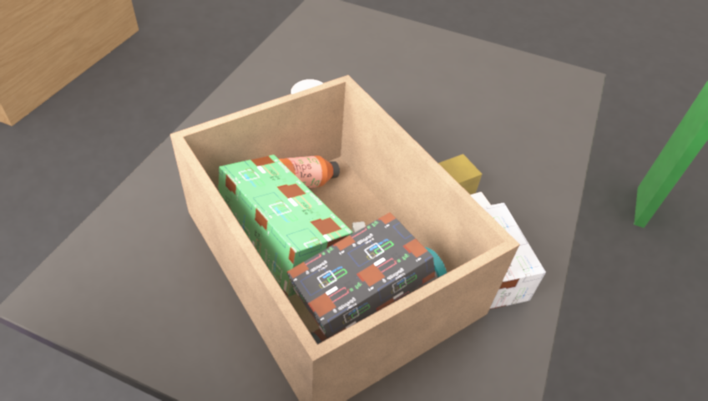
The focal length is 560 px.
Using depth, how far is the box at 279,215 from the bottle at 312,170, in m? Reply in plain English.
0.195 m
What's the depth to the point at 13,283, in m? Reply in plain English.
Roughly 1.826 m.
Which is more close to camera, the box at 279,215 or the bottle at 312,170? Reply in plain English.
The box is closer.
